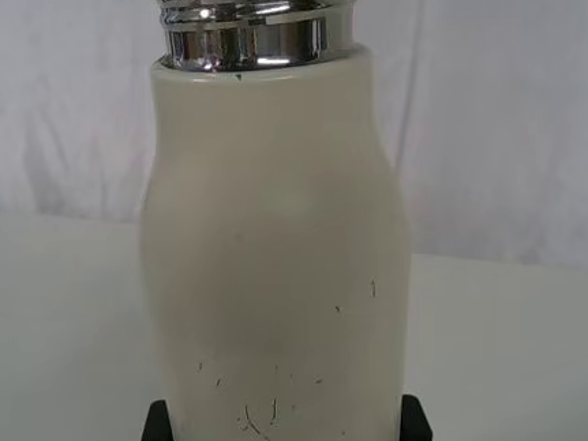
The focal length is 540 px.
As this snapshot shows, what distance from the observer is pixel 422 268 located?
0.446 meters

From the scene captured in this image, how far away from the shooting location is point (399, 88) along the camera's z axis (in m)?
0.455

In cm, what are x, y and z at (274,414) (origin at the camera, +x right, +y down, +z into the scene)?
(-0.5, 4.7, 12.8)

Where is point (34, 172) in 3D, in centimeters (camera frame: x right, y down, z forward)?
(-30.8, -5.7, 62.3)

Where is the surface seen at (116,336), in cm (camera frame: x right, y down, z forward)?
(-12.6, 8.2, 37.1)

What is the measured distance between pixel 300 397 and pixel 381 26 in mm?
376

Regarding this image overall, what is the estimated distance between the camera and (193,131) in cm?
10.9

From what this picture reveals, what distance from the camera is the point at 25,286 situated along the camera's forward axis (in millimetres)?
442

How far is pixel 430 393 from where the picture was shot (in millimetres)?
311

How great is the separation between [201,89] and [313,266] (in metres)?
0.043

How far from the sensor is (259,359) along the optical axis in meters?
0.121

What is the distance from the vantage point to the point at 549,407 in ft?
0.976

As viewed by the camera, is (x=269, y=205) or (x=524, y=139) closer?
(x=269, y=205)

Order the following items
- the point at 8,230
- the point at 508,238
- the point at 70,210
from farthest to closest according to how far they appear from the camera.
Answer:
the point at 70,210, the point at 8,230, the point at 508,238

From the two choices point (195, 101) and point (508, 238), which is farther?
point (508, 238)

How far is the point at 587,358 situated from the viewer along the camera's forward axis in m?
0.334

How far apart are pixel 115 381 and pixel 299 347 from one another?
24.7 cm

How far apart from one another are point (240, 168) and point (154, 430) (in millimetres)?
91

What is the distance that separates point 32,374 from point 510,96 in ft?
1.338

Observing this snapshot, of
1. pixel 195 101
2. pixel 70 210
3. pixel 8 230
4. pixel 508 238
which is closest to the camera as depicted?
pixel 195 101

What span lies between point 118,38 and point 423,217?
338 millimetres

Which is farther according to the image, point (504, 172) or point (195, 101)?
point (504, 172)

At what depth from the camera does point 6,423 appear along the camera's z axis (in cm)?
29.6
